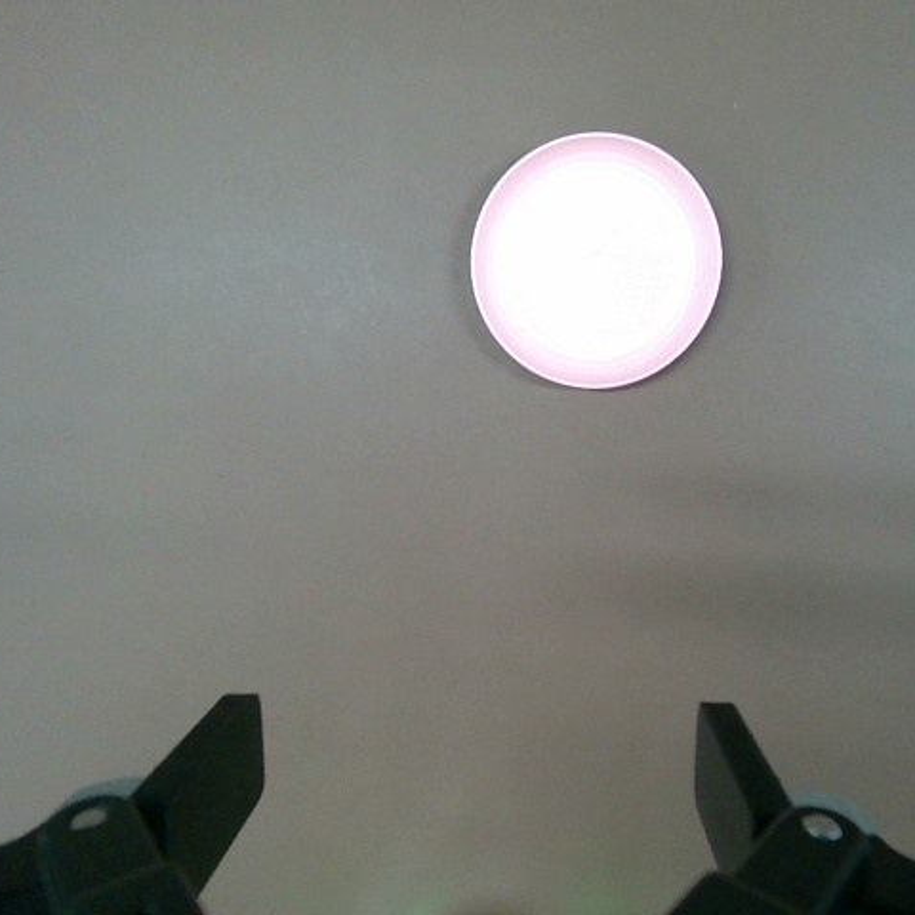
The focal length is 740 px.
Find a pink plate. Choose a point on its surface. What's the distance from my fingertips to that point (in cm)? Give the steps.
Where the fingertips would meet: at (480, 745), depth ≈ 16.4 cm
Pink plate: at (599, 252), depth ≈ 60.1 cm
Ahead = object depth − fingertip depth = 60.1 − 16.4 = 43.7 cm
Right of the fingertips ≈ 7.0 cm
Down from the fingertips ≈ -23.6 cm
Total distance = √(ahead² + right² + down²) = √(43.7² + 7.0² + (-23.6)²) = 50.2 cm
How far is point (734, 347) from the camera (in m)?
0.613
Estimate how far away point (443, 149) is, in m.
0.604
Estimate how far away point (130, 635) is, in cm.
66.7
